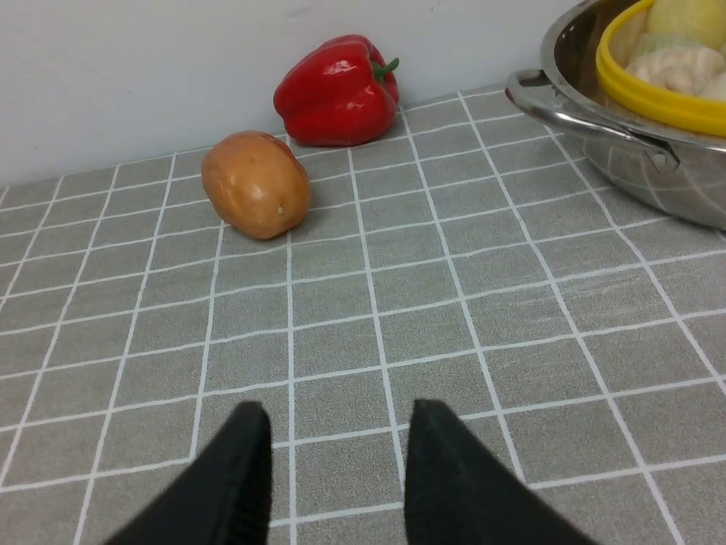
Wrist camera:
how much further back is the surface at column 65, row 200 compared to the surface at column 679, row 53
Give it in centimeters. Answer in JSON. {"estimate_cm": 10.7}
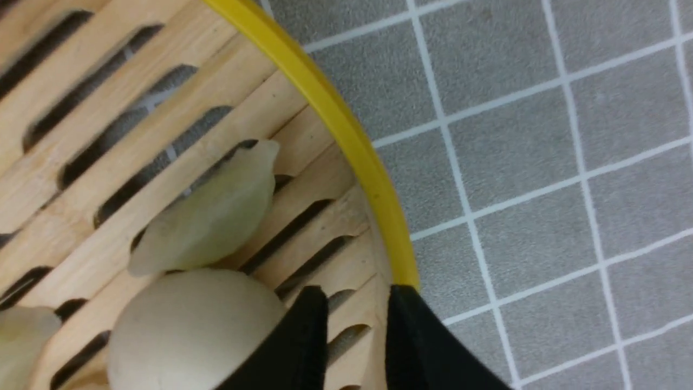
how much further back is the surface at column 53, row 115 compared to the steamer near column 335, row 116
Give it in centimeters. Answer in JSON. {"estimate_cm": 4.4}
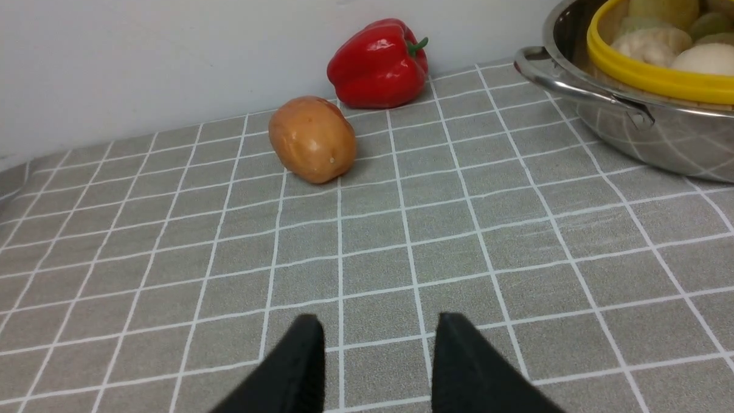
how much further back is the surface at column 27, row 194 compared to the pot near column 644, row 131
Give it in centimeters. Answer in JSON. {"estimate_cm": 16.8}
